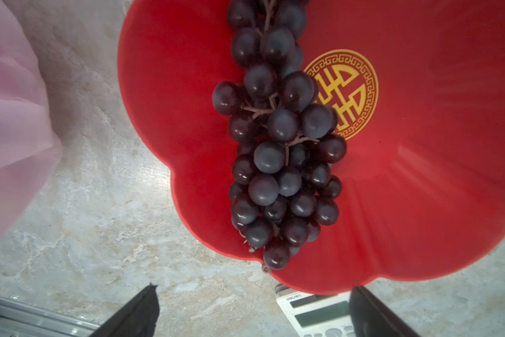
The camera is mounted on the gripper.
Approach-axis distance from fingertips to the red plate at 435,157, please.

Still 7.6 cm.

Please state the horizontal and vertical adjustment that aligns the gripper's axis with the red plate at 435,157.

You'd move 13.3 cm to the right and 3.6 cm up.

